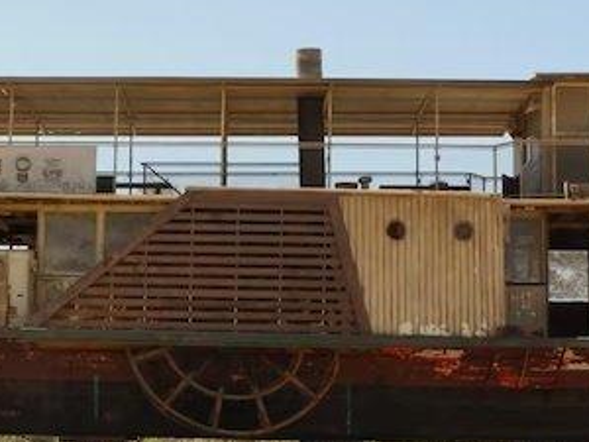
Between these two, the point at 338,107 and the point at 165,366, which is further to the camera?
the point at 338,107

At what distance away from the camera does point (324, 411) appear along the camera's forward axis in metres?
15.4

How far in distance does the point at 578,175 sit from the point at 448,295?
327 cm

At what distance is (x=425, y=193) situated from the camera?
616 inches

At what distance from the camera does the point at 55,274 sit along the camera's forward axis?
1580 cm

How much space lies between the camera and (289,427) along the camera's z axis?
15226 mm

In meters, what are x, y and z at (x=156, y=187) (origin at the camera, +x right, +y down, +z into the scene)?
(-2.01, -0.48, 16.73)

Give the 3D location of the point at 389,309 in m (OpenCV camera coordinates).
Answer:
(1.24, 1.16, 15.24)

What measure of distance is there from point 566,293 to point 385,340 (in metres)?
6.52

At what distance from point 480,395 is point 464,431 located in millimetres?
513

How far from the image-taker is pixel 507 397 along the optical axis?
611 inches

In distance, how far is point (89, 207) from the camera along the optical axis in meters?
16.0

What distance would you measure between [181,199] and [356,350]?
9.96 feet

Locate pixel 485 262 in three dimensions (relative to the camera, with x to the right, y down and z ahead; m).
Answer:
(2.52, 0.55, 15.54)

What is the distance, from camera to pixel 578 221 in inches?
665

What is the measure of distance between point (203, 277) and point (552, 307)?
19.8 feet

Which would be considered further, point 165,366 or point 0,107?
point 0,107

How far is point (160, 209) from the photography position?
15.9m

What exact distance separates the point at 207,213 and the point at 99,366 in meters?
2.51

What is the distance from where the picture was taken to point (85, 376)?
15.3 metres

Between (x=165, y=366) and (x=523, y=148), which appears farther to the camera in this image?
(x=523, y=148)
